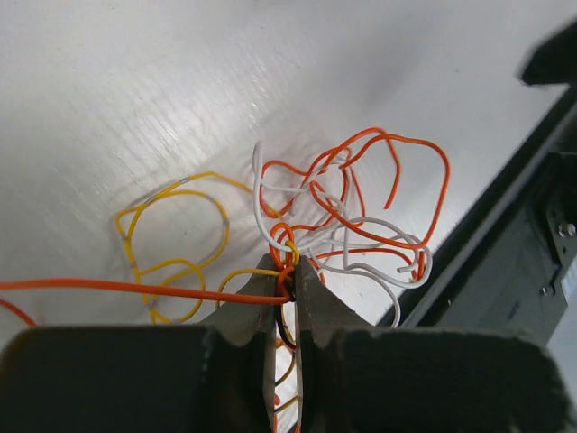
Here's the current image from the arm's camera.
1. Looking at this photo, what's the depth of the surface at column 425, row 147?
Looks like 21 centimeters.
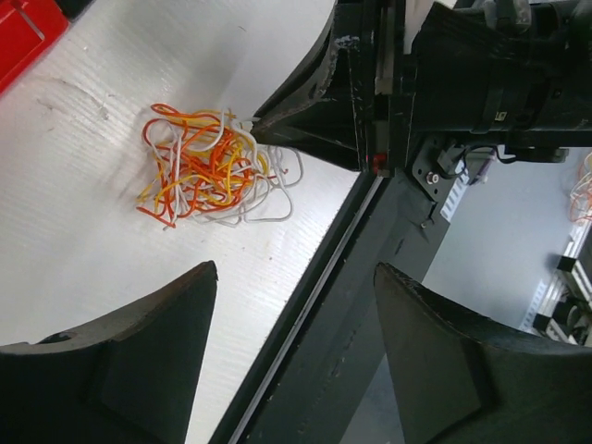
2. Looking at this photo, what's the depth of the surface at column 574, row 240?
Looks like 73 centimeters.
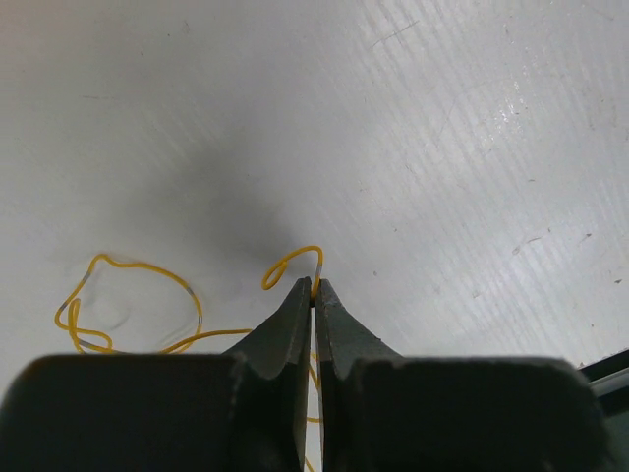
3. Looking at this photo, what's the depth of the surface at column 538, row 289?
Looks like 16 centimeters.
